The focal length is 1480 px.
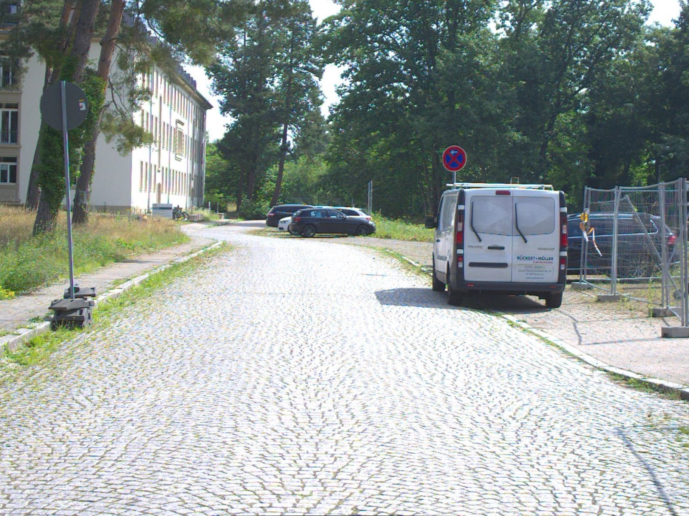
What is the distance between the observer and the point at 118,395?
11606mm

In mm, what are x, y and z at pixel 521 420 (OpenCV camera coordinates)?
(1302, 1192, 10901)

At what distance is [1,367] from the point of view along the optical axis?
1365 cm

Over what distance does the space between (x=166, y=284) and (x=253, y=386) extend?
14719 millimetres

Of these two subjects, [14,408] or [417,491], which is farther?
[14,408]

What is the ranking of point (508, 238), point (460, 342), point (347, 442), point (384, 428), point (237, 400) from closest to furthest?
point (347, 442) → point (384, 428) → point (237, 400) → point (460, 342) → point (508, 238)

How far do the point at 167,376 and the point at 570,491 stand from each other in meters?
5.61

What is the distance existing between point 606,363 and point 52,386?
20.5ft

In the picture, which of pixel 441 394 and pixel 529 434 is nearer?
pixel 529 434

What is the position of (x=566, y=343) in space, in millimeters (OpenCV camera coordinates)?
(2685, 1029, 17849)

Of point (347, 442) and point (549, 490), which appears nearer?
point (549, 490)

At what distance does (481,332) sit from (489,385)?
17.0 ft

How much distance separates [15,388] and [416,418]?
3561mm

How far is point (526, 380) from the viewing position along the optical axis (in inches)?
536

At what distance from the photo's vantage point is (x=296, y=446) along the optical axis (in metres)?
9.39

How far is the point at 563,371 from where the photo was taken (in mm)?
14609

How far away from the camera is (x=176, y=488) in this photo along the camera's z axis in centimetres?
787

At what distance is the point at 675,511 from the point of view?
7863 mm

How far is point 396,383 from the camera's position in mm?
12785

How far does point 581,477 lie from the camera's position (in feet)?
28.5

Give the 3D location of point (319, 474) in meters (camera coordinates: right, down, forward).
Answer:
(-0.14, 1.24, 8.51)

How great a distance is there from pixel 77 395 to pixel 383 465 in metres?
3.71

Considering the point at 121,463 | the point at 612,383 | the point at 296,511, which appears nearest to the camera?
the point at 296,511
